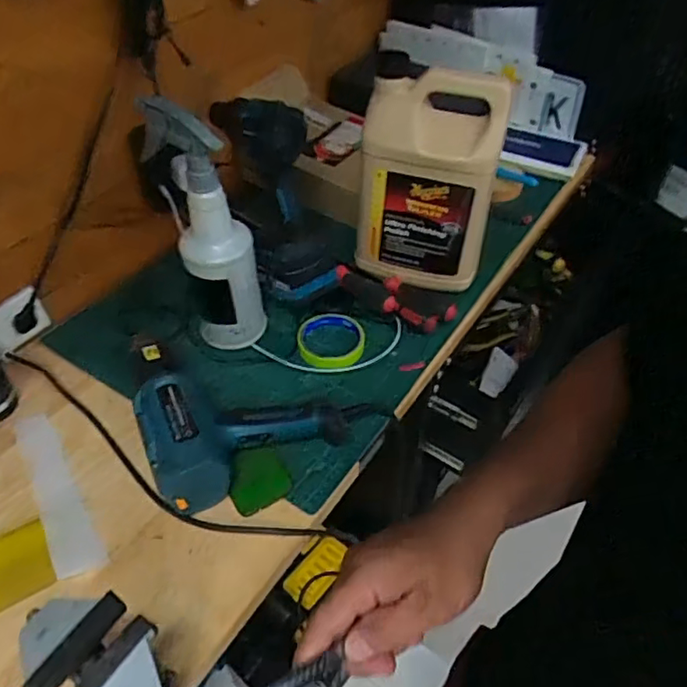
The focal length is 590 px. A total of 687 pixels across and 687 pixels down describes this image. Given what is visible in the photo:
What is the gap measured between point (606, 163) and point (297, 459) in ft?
2.97

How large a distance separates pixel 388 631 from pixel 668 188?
5.208 feet

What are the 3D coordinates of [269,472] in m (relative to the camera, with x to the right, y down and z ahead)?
(-0.080, 0.138, 0.636)

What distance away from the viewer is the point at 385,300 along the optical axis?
2.647ft

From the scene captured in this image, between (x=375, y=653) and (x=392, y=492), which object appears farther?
(x=392, y=492)

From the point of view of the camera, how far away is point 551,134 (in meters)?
1.12

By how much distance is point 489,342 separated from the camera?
3.506ft

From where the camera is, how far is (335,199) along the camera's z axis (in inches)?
37.00

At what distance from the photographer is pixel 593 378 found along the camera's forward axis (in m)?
0.45

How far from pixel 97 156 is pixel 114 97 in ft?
0.39

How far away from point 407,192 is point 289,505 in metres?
0.41

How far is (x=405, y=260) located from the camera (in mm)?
812

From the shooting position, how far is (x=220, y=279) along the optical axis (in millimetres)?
674

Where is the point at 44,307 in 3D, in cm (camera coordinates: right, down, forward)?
(-41.4, -5.0, 82.2)

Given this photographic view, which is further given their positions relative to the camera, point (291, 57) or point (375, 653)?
point (291, 57)

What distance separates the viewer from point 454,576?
34.5 cm

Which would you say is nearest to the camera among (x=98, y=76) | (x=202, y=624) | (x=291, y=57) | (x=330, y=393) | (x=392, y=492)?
(x=202, y=624)

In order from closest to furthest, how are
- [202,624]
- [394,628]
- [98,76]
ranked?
[394,628]
[202,624]
[98,76]

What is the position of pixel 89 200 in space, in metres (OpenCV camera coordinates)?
(-0.344, -0.194, 0.803)

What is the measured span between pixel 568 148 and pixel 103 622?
1.06m

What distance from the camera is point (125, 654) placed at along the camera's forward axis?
39.0cm

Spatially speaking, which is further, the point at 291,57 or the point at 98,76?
the point at 291,57

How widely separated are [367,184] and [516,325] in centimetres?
44.2
